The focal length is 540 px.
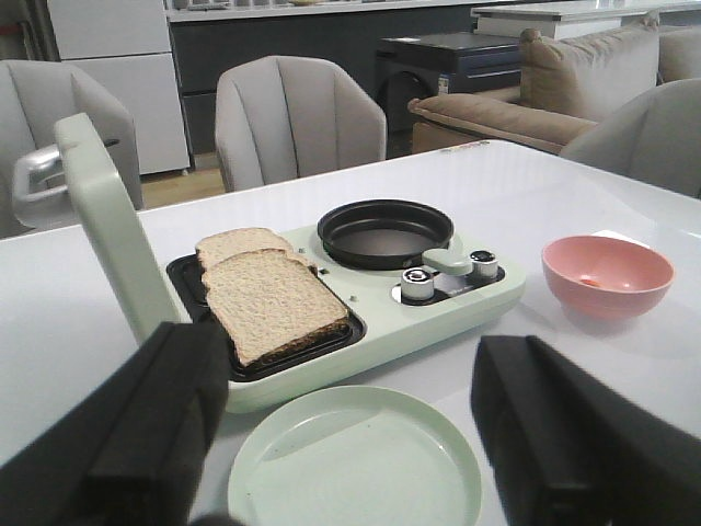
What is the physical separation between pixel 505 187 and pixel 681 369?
1.644ft

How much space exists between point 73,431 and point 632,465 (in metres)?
0.075

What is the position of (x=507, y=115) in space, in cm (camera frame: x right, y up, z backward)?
(50.0, 39.4, -172.9)

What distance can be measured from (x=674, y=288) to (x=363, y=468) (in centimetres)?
46.2

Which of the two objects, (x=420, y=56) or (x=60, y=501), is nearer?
(x=60, y=501)

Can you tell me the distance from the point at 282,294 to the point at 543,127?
1.315 metres

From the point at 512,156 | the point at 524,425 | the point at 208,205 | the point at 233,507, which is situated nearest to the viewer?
the point at 524,425

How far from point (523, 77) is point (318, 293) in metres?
1.748

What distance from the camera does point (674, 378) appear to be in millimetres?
510

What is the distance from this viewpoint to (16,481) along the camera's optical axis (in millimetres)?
66

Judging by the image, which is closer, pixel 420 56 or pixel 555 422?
pixel 555 422

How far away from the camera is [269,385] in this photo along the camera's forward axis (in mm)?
441

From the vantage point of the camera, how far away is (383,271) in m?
0.584

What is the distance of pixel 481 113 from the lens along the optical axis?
1814 mm

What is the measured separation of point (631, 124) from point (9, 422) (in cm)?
111.8

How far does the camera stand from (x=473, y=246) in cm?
63.8

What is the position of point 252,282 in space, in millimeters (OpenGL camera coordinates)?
(-97, -42, -524)

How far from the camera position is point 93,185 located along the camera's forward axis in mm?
332

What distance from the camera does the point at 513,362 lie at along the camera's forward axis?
0.100m

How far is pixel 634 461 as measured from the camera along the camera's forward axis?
0.070 metres

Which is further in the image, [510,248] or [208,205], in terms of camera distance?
[208,205]

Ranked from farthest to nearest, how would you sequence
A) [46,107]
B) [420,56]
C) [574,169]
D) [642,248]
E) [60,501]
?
[420,56], [46,107], [574,169], [642,248], [60,501]

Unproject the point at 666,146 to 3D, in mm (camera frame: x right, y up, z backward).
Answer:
(604, 177, -1039)
